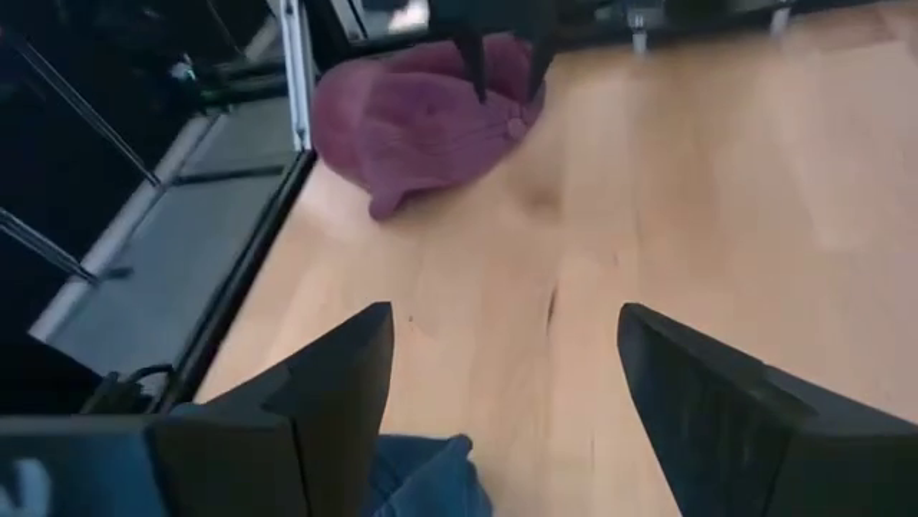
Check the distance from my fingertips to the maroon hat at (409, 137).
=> It measures 291 mm.
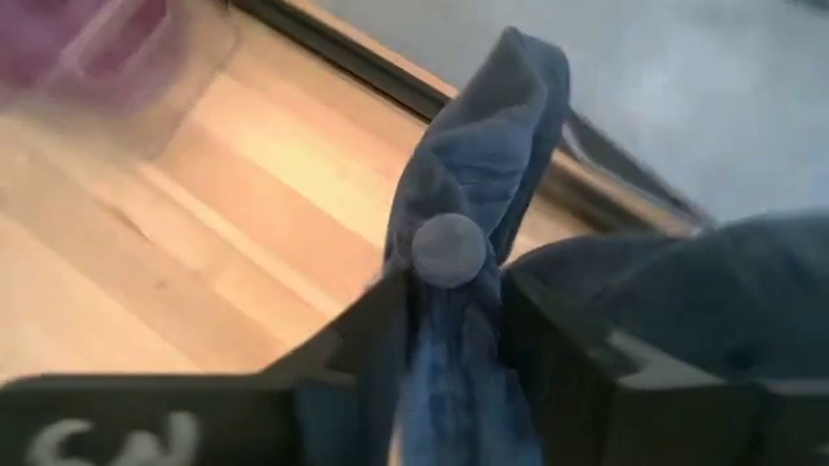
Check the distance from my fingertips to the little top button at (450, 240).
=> It measures 21 mm.
